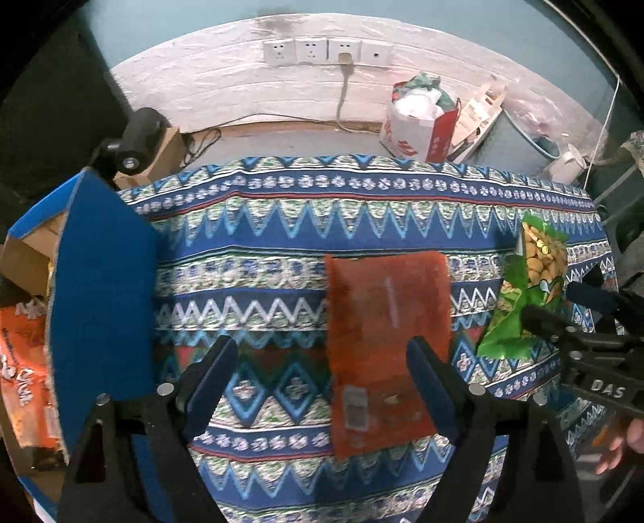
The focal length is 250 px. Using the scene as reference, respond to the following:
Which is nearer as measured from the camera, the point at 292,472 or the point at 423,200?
the point at 292,472

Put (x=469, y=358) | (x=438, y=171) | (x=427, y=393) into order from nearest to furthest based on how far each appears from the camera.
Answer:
(x=427, y=393), (x=469, y=358), (x=438, y=171)

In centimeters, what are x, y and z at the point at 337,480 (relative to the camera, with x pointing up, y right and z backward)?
(-16.0, 1.3, -13.8)

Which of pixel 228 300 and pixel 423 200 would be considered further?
pixel 423 200

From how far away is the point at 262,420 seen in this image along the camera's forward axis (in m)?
0.146

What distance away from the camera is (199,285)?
6.94 inches

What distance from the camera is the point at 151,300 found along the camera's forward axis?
0.588ft

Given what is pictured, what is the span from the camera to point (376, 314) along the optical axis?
167mm

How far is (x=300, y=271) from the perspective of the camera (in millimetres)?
187

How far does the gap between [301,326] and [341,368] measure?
42 mm

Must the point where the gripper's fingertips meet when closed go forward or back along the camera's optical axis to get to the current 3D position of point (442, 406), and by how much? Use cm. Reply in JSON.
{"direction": "back", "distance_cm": 6.1}

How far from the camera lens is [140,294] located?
0.537 ft

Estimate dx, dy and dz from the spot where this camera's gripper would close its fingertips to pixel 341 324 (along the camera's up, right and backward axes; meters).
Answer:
(-0.002, 0.015, -0.036)

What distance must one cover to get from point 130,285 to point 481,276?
0.307 metres

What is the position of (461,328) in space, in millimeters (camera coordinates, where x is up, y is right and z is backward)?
(-51, 124, -189)

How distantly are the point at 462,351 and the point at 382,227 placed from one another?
131mm

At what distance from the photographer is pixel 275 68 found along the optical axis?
50.8 cm

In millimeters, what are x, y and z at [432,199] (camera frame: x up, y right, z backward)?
(67, 104, -207)

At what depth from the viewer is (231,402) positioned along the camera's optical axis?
147mm

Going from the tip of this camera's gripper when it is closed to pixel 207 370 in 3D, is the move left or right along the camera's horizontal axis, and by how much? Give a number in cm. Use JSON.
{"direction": "left", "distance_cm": 4.2}

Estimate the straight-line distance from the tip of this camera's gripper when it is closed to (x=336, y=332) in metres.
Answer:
0.037

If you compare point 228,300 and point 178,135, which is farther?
point 178,135

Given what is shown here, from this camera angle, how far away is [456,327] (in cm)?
19.0

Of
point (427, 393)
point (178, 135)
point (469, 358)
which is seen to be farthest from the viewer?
point (178, 135)

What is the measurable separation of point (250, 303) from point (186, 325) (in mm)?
58

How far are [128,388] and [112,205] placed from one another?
13.5 centimetres

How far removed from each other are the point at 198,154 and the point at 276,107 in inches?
12.15
